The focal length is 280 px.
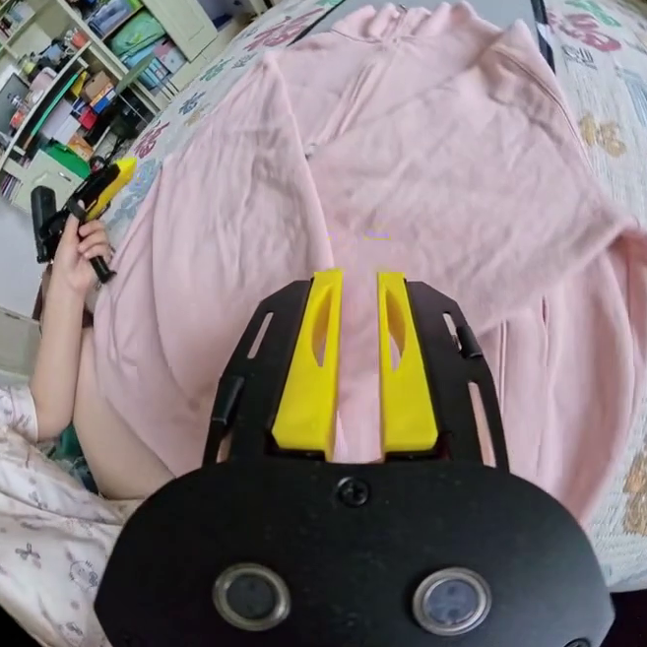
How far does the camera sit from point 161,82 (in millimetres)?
1869

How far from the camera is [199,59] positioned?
1914 mm

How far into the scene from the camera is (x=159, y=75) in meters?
1.806

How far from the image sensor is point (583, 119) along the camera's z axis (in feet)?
0.667
